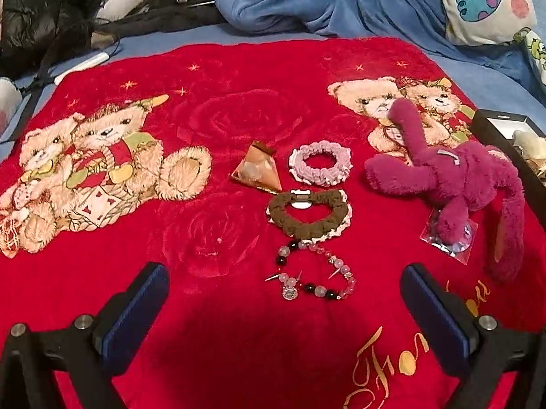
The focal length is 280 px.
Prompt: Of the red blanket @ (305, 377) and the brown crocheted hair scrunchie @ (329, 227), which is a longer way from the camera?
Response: The farther one is the brown crocheted hair scrunchie.

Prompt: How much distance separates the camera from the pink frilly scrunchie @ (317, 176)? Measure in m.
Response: Maybe 0.310 metres.

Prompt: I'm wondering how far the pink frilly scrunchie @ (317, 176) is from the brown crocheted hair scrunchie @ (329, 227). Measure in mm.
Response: Close to 70 millimetres.

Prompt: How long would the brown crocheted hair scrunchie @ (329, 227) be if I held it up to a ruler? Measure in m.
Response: About 0.082 metres, I think.

